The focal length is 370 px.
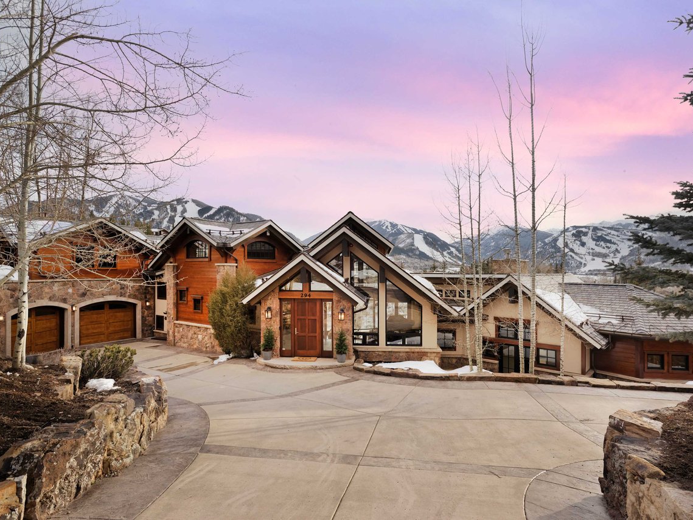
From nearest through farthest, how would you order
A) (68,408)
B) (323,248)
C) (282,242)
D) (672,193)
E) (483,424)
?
(672,193), (68,408), (483,424), (323,248), (282,242)

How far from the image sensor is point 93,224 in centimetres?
593

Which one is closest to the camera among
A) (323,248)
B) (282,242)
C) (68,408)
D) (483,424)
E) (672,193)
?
(672,193)

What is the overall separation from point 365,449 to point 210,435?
8.75ft

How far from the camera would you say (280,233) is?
17631 mm

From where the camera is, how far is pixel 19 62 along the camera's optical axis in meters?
5.44

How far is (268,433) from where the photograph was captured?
20.4ft

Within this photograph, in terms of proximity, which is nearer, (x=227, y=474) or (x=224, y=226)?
(x=227, y=474)

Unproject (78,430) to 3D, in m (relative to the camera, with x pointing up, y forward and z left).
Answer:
(-1.95, 4.28, 3.07)

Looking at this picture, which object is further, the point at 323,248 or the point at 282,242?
the point at 282,242

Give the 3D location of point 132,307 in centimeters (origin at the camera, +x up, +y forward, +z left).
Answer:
(-239, 1881, 1081)

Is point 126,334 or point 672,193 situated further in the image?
point 126,334

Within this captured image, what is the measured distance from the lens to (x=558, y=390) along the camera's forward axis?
8.61 metres

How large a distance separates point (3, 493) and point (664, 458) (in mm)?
5999

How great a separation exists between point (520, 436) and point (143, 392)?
6.40 metres

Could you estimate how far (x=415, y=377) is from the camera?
9832 mm

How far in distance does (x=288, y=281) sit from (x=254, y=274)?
242 centimetres

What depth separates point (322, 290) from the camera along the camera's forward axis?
12.9 m

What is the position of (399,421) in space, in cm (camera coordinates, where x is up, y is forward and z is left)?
(-296, 669, -98)

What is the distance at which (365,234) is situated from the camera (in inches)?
672

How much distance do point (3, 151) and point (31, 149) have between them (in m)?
0.69

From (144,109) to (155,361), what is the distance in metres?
11.7

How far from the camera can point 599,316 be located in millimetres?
15690
